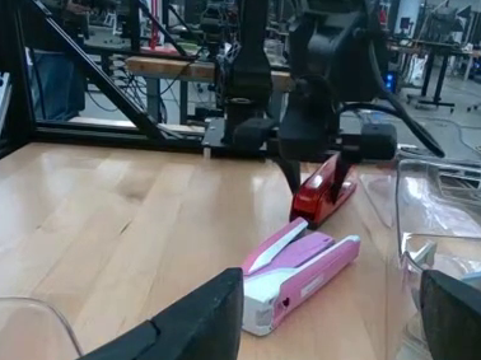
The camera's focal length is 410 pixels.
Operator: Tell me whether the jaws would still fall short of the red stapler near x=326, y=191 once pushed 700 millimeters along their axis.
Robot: No
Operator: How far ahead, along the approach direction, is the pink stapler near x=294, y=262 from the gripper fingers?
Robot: Approx. 241 millimeters
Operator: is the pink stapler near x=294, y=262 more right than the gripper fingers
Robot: No
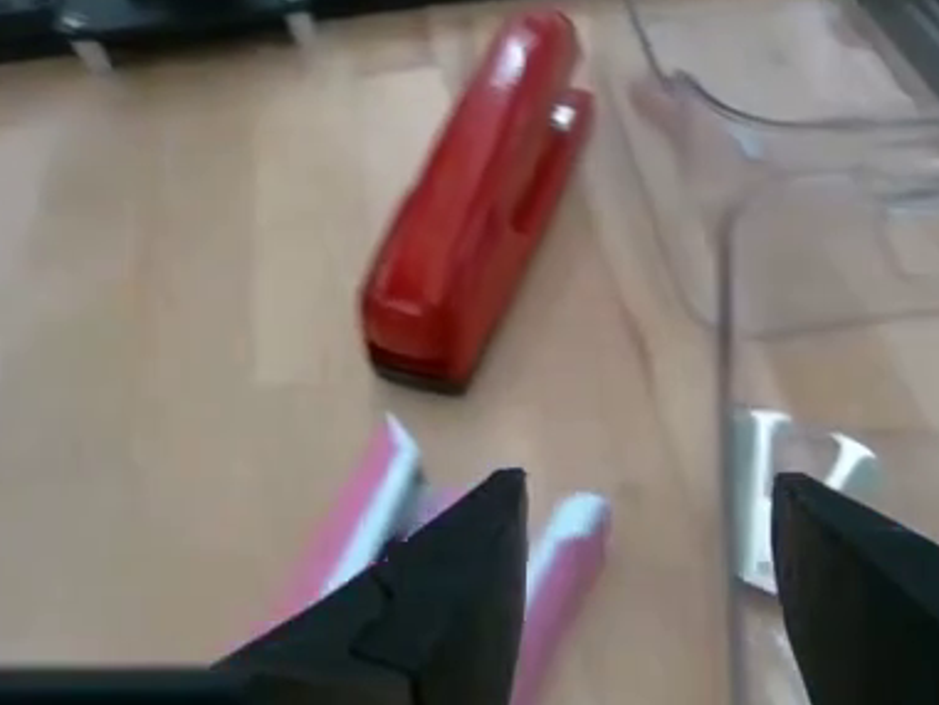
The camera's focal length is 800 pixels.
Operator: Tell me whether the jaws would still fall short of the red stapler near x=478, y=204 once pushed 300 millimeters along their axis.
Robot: No
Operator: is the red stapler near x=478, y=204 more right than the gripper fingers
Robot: No
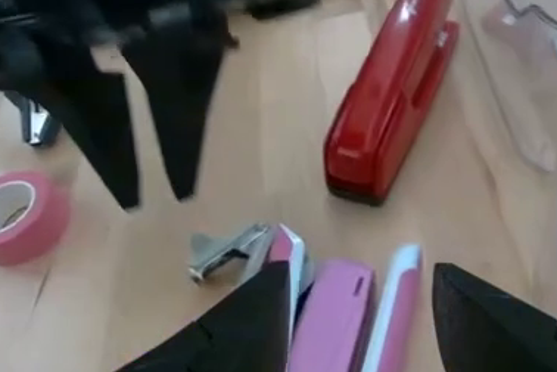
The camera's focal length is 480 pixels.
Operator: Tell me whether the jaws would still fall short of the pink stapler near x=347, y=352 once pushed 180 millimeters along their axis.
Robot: No
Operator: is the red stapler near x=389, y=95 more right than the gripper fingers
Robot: Yes
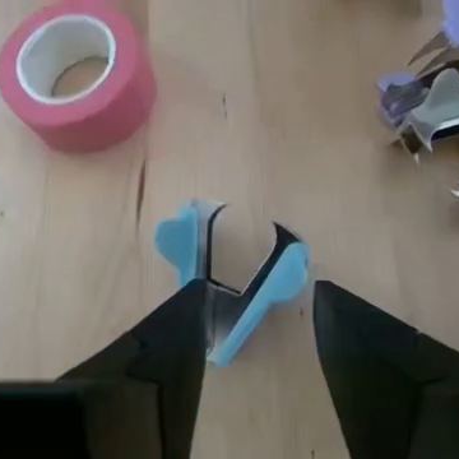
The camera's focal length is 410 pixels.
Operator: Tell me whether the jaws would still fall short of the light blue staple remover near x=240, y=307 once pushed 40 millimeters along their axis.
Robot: No
